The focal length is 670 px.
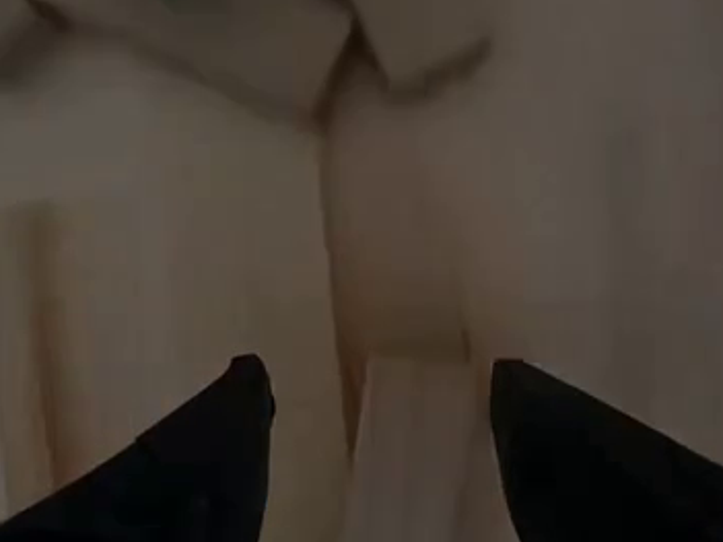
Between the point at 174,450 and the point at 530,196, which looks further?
the point at 530,196

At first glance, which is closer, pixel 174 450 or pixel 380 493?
pixel 174 450

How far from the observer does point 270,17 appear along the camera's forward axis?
15.0 centimetres

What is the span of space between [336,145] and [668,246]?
0.082 meters

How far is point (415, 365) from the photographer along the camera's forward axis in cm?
16.5

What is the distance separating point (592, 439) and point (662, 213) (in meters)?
0.100

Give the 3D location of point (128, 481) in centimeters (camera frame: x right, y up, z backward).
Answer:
(-2.3, -2.1, -6.4)

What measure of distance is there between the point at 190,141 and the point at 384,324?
6.7cm

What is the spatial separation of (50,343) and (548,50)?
14.6 centimetres

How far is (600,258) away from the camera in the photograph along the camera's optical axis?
161mm

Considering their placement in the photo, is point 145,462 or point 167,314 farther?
point 167,314

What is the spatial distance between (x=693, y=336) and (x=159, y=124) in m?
0.140

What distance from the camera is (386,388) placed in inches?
6.51

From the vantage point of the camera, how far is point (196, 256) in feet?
0.551

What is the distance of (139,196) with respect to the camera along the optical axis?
0.169m

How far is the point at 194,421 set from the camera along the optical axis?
0.079 meters

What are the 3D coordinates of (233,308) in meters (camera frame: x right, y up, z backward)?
(-0.032, -0.009, -0.168)

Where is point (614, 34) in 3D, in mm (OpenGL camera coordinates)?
(59, 56, -160)

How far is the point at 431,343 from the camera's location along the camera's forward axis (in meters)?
0.164

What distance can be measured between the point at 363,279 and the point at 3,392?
101mm

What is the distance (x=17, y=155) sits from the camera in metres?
0.171
